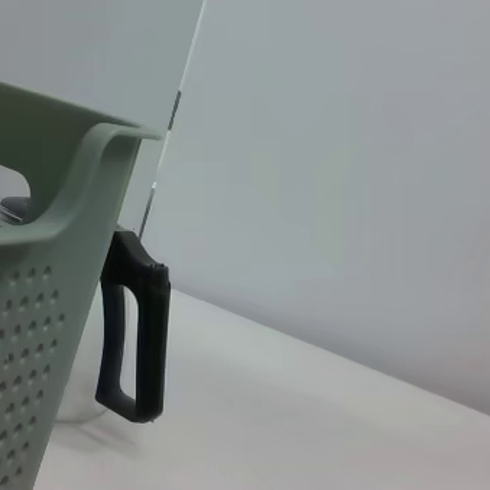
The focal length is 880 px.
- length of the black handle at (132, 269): 10.5 centimeters.
